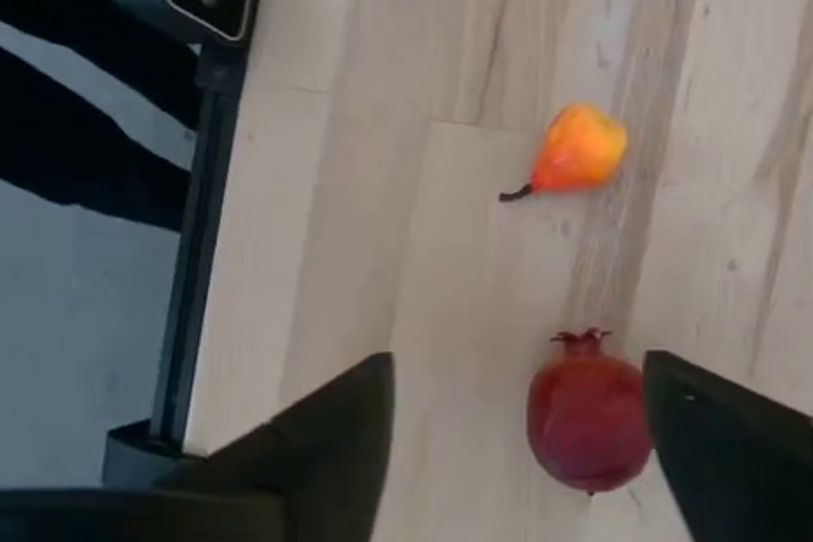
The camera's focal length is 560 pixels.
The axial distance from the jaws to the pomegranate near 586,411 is 0.06 m.
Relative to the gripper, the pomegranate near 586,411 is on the right.
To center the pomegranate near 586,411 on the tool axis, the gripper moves 0.03 m to the right and 0.05 m down.
